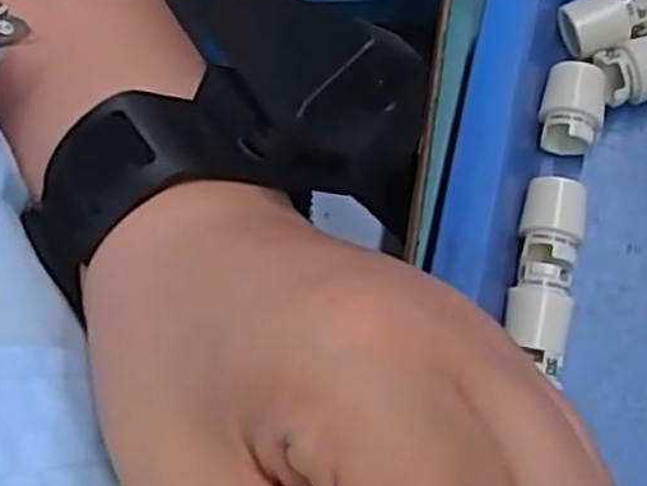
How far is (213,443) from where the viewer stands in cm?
15.2

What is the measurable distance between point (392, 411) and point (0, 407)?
0.249 ft

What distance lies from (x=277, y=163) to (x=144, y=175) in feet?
0.095

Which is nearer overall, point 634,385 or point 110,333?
point 110,333

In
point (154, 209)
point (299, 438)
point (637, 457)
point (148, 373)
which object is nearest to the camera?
point (299, 438)

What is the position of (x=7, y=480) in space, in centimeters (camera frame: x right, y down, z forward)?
(-5.5, 4.1, 16.3)

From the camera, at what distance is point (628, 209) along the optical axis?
28.8 centimetres

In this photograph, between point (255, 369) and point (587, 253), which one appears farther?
point (587, 253)

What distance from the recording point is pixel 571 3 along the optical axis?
11.40 inches

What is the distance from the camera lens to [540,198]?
0.903ft

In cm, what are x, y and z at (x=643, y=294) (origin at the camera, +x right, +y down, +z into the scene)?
(10.5, 1.7, 27.9)

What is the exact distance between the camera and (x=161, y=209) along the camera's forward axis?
0.189m

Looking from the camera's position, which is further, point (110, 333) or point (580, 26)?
point (580, 26)

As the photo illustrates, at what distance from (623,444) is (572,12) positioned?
143mm

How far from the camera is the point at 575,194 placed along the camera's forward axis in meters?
0.274

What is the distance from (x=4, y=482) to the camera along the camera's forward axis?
163 millimetres

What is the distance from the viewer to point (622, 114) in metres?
0.295

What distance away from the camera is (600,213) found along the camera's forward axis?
290 millimetres

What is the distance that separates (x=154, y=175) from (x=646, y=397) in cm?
17.1

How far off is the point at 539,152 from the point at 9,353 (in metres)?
0.185

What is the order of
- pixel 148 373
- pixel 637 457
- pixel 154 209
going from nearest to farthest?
1. pixel 148 373
2. pixel 154 209
3. pixel 637 457

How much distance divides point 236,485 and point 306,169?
77mm

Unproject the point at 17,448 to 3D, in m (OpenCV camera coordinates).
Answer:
(-0.055, 0.037, 0.166)
